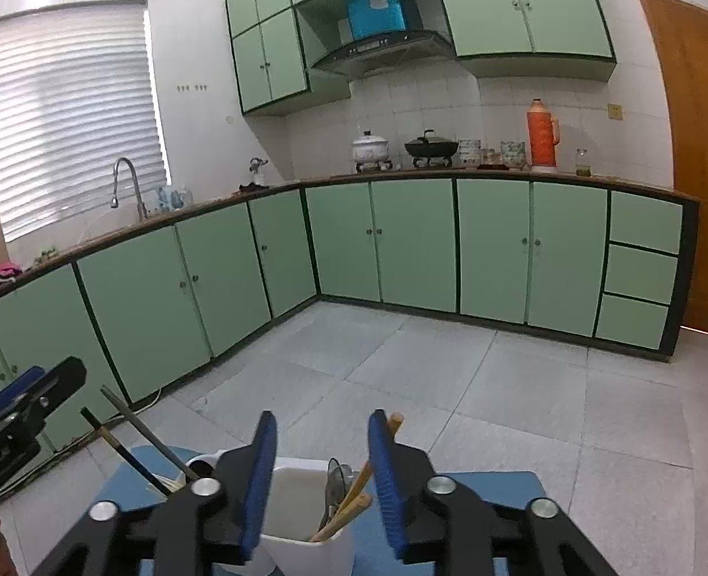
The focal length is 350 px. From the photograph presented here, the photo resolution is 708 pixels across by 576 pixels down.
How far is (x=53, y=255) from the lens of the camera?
45.11 inches

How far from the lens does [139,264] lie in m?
1.271

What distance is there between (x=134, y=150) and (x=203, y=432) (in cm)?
161.3

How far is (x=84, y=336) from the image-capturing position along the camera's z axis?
1080 mm

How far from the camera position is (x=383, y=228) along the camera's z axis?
1.871m

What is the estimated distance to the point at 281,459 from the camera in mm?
268

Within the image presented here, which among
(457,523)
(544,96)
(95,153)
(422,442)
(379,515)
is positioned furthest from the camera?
(544,96)

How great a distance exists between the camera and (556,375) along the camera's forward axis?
4.170 ft

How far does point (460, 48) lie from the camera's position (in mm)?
1342

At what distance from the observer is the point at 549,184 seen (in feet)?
4.258

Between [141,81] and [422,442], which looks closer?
[422,442]

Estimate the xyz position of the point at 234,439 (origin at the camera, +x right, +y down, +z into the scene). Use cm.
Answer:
(-43.0, 54.8, 113.4)

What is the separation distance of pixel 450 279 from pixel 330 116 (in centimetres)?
153.4

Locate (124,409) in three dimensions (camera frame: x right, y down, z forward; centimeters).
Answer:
(-18.4, 9.4, 22.4)

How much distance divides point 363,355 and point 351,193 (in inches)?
34.94

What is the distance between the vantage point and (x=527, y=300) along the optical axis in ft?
5.056

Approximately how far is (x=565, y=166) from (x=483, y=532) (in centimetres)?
213.3

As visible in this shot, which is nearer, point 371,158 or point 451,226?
point 451,226

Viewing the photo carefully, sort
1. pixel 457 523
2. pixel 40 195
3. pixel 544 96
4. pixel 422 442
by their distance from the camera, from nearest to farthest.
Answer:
pixel 457 523 < pixel 422 442 < pixel 40 195 < pixel 544 96

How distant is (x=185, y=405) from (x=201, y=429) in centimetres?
21.9

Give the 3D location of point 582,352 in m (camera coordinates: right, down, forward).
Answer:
(1.098, 0.265, 1.390)

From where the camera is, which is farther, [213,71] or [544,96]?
[213,71]

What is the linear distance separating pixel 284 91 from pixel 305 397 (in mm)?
1845
